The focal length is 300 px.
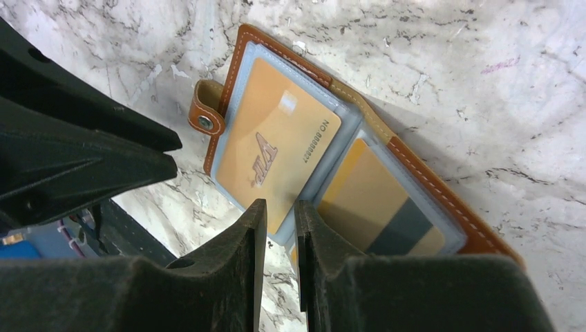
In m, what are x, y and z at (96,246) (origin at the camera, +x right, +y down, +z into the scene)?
(-0.269, 0.106, 0.401)

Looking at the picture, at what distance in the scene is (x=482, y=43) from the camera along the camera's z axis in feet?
0.34

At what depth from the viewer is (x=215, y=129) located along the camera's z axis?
170 millimetres

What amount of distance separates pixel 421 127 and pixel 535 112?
37mm

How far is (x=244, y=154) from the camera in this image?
16.9cm

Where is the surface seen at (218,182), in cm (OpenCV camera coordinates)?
(-4.9, 0.9, 19.1)

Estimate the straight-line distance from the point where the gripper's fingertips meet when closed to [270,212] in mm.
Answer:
25

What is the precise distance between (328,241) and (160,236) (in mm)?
248

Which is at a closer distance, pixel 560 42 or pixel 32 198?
pixel 560 42

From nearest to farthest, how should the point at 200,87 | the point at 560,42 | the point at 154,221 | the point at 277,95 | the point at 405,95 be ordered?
the point at 560,42 → the point at 405,95 → the point at 277,95 → the point at 200,87 → the point at 154,221

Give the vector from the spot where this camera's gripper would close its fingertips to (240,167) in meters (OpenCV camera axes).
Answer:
(-0.025, -0.019, 0.025)

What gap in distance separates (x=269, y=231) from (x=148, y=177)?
0.242ft

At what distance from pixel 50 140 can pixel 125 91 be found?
12.3 cm

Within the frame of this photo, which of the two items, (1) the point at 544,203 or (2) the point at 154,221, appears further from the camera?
(2) the point at 154,221

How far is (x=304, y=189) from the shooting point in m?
0.15

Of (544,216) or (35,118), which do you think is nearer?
(544,216)

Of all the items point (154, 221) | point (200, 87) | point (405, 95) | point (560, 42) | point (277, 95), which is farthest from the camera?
point (154, 221)

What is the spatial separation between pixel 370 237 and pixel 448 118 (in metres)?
0.06

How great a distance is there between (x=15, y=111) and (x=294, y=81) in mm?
120

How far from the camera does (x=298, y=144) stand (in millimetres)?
146

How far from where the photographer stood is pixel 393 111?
12.7cm

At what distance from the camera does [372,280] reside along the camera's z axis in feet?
0.10

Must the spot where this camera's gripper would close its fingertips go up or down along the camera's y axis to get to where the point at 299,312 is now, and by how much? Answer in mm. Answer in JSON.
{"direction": "down", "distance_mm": 81}

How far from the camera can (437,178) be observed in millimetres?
112

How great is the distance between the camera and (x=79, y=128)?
0.14 m

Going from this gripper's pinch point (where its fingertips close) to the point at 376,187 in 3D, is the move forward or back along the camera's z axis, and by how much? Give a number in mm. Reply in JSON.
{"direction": "back", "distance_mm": 24}

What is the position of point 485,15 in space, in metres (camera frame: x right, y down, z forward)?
(0.064, -0.051, 0.100)
